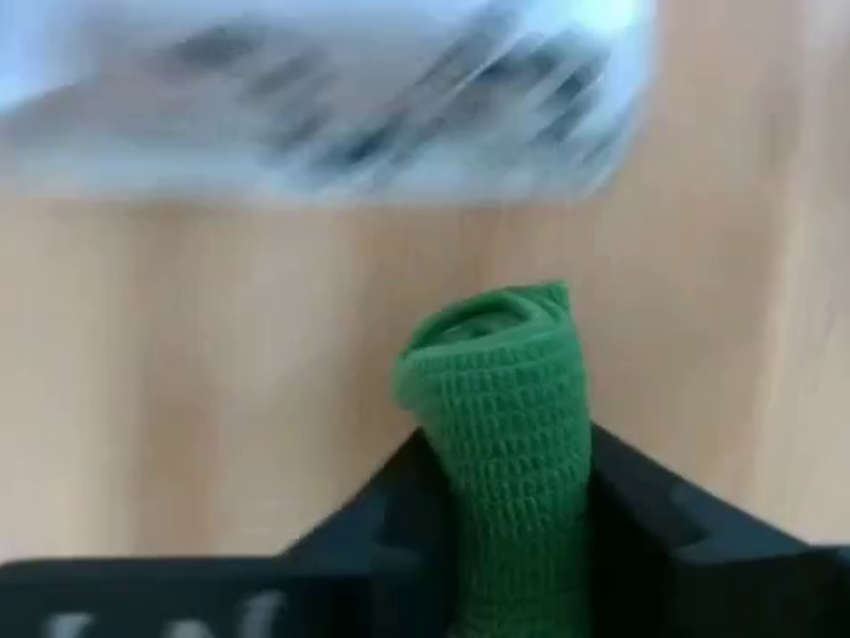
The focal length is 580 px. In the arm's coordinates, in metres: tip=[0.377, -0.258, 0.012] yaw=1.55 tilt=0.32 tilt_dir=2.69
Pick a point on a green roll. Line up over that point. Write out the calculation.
Green roll: at (502, 424)
Where the gripper would land: (498, 424)
Error right in the picture ≈ -0.006 m
Error up in the picture ≈ 0.007 m
Picture right, in the arm's axes = (cos(yaw), sin(yaw)) = (cos(1.55), sin(1.55)) = (0.021, 1.000)
Picture up, in the arm's axes = (-sin(yaw), cos(yaw)) = (-1.000, 0.021)
Move = error right · picture right + error up · picture up = -0.006 · (0.021, 1.000) + 0.007 · (-1.000, 0.021) = (-0.007, -0.006) m
New position = tip + move = (0.377, -0.258) + (-0.007, -0.006) = (0.370, -0.264) m
Distance to move = √((-0.007)² + (-0.006)²) = 0.009 m
Lined up before moving (within 0.02 m)? 0.009 < 0.02, so yes
